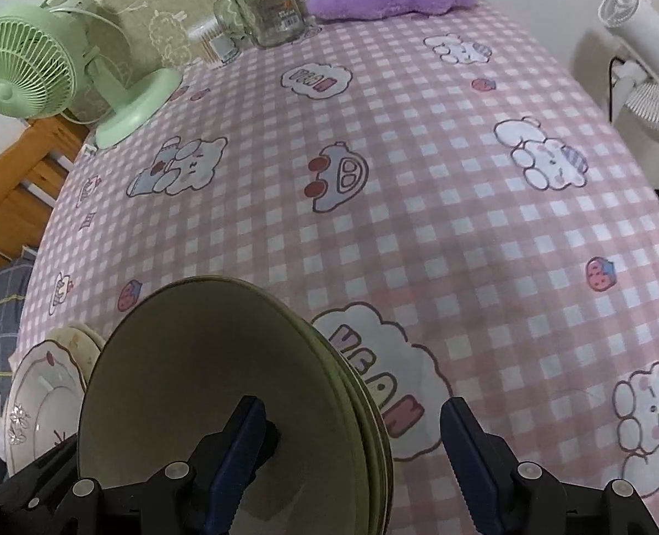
viewer distance to the point at x=304, y=142	11 inches
camera depth of the point at x=477, y=177	8 inches
the point at x=566, y=418 / the point at x=335, y=189 distance	8 inches
camera depth of the point at x=441, y=151	9 inches
depth of the point at x=335, y=189	9 inches
